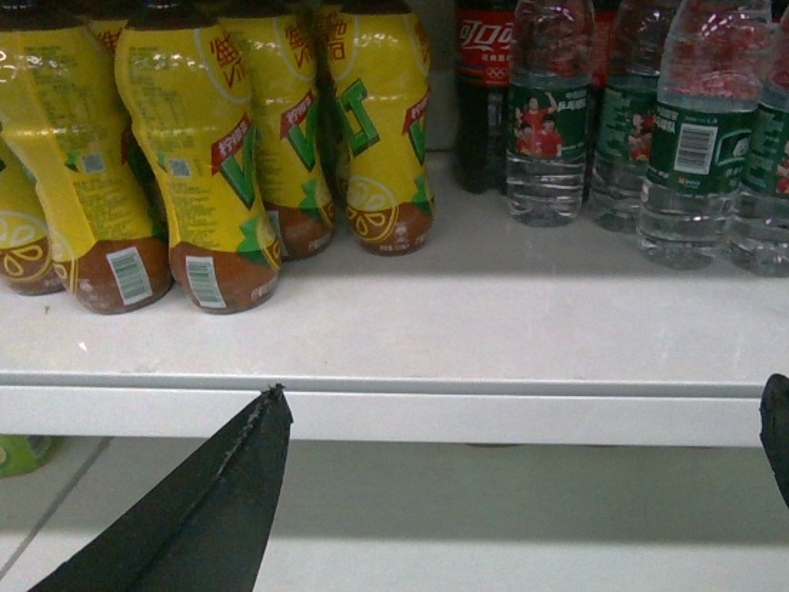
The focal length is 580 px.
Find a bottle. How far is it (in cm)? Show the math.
Pixel: (716, 47)
Opposite edges: (657, 87), (756, 103)
Size in the image = sqrt((756 - 657)^2 + (103 - 87)^2) = 100 px
Physical size: about 6.2 cm
Depth = focal length * physical size / size in the image = 580 * 6.2 / 100 = 36.0 cm
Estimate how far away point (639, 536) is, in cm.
52.1
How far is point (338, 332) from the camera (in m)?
0.35
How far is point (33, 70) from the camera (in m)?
0.29
